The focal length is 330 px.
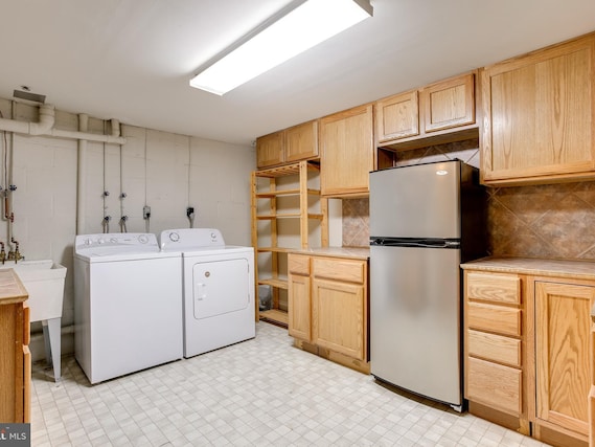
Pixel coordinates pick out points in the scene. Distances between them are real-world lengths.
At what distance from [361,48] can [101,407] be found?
2.72m

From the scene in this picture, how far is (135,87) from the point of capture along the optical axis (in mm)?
2386

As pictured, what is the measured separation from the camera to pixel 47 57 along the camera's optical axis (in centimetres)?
195

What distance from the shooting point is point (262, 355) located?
2887 mm

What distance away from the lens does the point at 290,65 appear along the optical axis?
2085 millimetres

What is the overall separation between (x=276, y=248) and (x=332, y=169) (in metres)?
1.22

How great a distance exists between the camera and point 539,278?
1.75 metres

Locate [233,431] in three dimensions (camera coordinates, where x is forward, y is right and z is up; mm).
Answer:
(1828, -360, -1169)

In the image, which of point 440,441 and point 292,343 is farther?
point 292,343

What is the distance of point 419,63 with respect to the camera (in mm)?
2072

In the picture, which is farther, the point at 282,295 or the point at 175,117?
the point at 282,295

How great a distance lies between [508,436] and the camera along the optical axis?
1.80 meters

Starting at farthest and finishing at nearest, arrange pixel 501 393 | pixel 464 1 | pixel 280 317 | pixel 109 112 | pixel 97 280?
pixel 280 317
pixel 109 112
pixel 97 280
pixel 501 393
pixel 464 1

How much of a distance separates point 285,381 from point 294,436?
63 cm

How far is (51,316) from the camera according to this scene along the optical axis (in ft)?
7.70

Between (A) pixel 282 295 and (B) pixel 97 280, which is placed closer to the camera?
(B) pixel 97 280

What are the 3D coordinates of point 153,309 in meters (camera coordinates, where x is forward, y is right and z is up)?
(2.65, -1.18, -0.70)

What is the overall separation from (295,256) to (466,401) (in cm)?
165

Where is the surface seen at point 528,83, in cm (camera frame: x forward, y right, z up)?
(195, 137, 83)

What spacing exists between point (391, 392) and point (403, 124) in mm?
1953

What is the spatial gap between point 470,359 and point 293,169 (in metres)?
2.32

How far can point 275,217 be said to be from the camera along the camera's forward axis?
11.9ft

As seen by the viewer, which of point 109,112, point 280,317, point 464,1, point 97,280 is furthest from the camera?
point 280,317
